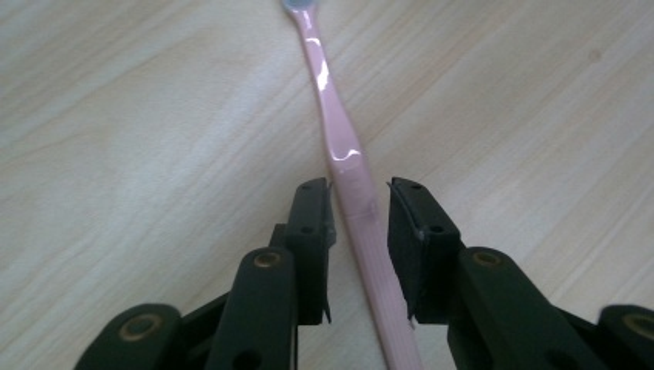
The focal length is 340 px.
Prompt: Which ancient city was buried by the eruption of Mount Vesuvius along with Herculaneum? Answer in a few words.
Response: Pompeii, in 79 AD

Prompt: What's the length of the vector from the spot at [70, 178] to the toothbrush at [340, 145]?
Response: roughly 91 millimetres

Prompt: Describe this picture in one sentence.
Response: A pink toothbrush lies on a pale wood-grain surface, with the black jaws of a gripper on either side of its handle.

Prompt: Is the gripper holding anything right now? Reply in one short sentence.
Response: No, its jaws are open and don't appear to be gripping anything.

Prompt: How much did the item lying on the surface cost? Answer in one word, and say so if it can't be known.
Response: Unknown

